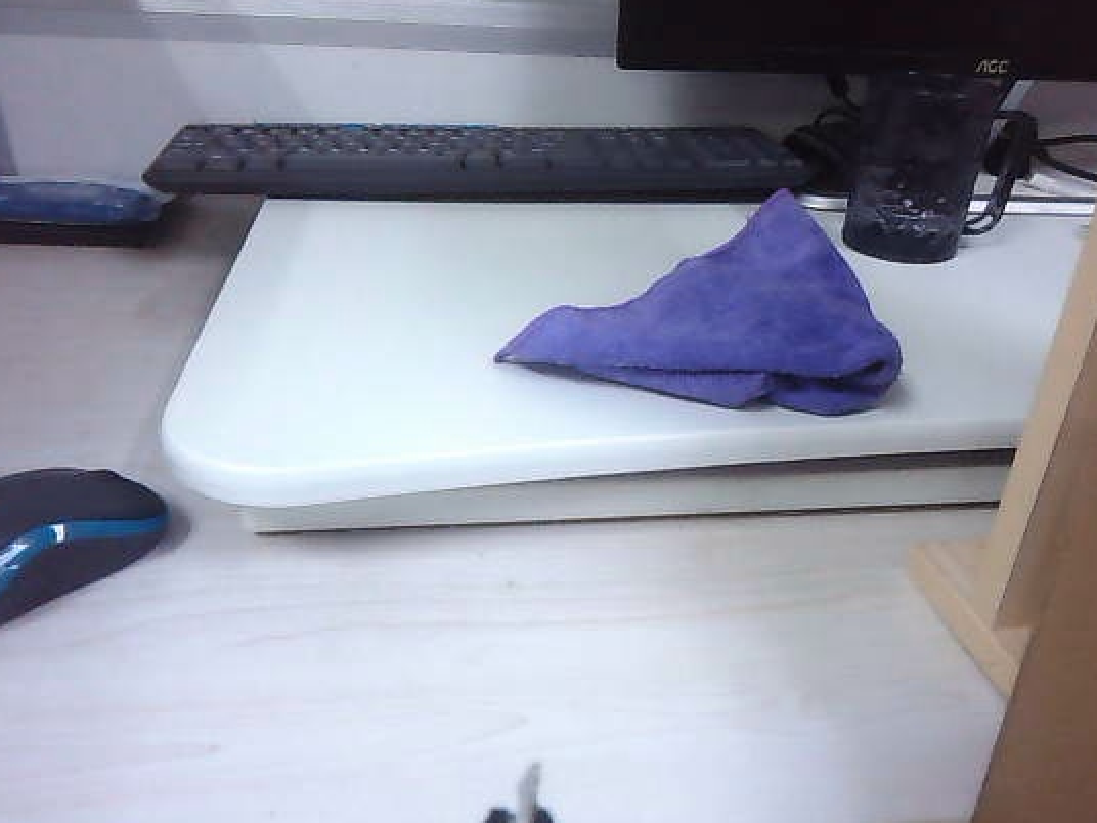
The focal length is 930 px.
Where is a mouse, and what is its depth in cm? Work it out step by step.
Position in the image: (31, 537)
Opposite edges: (12, 476), (65, 591)
Apparent size = sqrt((65 - 12)^2 + (591 - 476)^2) = 127 px
Real size: about 5.0 cm
Depth = focal length * real size / apparent size = 930 * 5.0 / 127 = 36.6 cm
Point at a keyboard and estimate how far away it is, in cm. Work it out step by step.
Position in the image: (267, 158)
Opposite edges: (156, 159), (803, 165)
Apparent size = sqrt((803 - 156)^2 + (165 - 159)^2) = 647 px
Real size: about 44.1 cm
Depth = focal length * real size / apparent size = 930 * 44.1 / 647 = 63.4 cm
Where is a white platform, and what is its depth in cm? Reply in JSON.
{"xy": [340, 385], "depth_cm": 39.1}
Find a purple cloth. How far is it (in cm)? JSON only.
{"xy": [758, 318], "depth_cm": 39.9}
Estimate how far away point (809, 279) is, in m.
0.451
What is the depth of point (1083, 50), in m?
0.685
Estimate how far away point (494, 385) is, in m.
0.402
